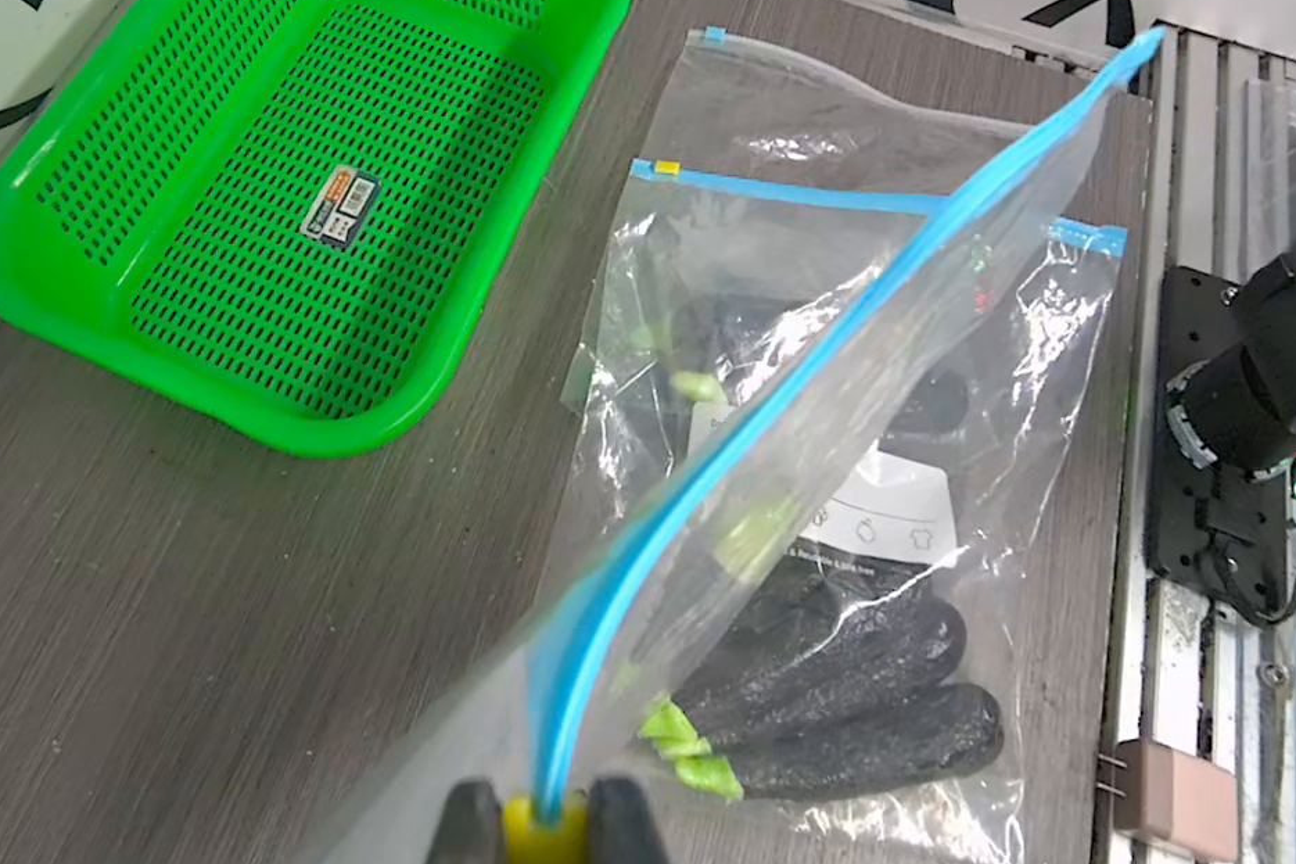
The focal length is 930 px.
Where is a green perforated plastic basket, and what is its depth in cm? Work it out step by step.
Pixel: (251, 215)
Endpoints: (112, 32), (519, 225)
Size in the image = √((519 - 112)² + (225 - 32)²) = 450 px
Physical size ≈ 25.5 cm
Depth = focal length × physical size / size in the image = 930 × 25.5 / 450 = 52.7 cm
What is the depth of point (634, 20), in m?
0.69
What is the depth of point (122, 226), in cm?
54.6
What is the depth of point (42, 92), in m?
0.63
